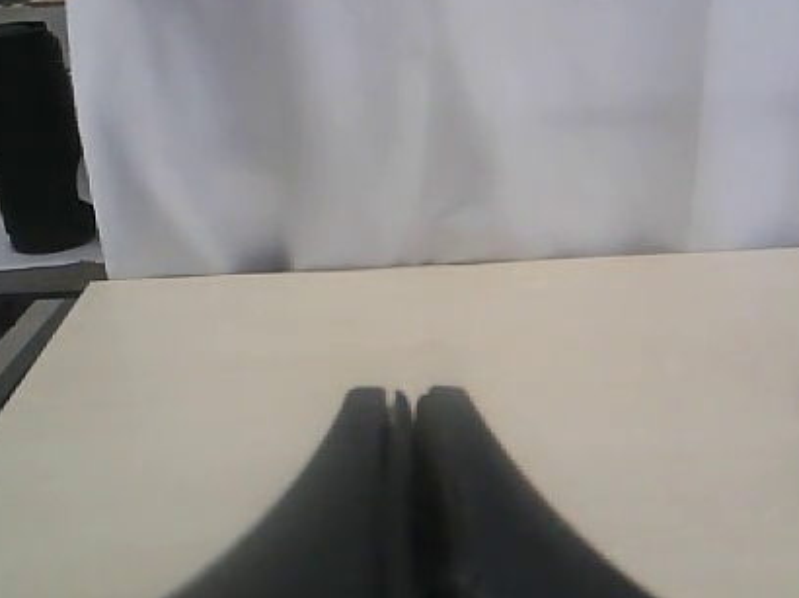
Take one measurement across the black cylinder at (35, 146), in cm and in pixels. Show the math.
True span ~ 17.9 cm
Edge pixels: (5, 23), (61, 250)
Span in pixels = sqrt((61 - 5)**2 + (250 - 23)**2) = 234 px
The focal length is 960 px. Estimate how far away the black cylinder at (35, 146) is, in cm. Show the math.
Distance = focal length * true span / span in pixels = 960 * 17.9 / 234 = 73.4 cm
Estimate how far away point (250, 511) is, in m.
0.453
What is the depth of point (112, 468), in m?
0.492
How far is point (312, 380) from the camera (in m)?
0.557
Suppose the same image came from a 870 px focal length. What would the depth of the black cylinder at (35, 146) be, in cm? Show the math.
Distance = focal length * true span / span in pixels = 870 * 17.9 / 234 = 66.6 cm
